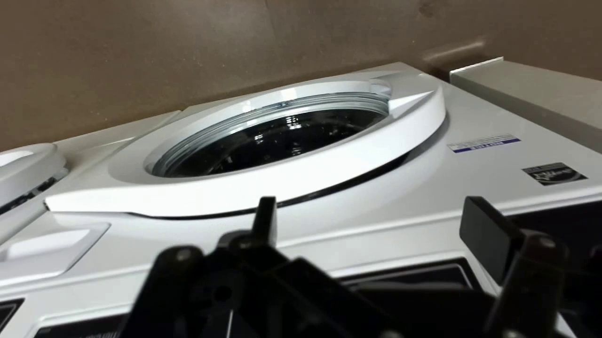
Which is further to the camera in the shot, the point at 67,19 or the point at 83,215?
the point at 67,19

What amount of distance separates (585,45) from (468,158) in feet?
3.246

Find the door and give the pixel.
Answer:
(282,141)

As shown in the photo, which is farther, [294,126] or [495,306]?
[294,126]

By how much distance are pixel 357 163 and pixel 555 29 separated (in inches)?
40.13

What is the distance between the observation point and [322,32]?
1.023 meters

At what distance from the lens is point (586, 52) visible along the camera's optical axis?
103.8cm

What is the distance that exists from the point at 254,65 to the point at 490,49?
0.714 metres

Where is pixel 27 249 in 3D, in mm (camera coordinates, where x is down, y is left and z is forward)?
(95, 335, 418)

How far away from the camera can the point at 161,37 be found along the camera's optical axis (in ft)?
3.355

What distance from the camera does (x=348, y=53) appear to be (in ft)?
3.438

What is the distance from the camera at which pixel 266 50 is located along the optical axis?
1.041 meters

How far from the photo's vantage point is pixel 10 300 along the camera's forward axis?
1.080ft

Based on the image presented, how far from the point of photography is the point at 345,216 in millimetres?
337

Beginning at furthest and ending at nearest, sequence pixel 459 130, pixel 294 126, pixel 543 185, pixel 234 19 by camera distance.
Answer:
pixel 234 19 → pixel 294 126 → pixel 459 130 → pixel 543 185

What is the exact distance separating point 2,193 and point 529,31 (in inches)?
51.88

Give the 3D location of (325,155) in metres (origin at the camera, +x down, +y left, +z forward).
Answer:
(-0.016, -0.023, 0.365)

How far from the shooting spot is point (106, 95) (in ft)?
3.561
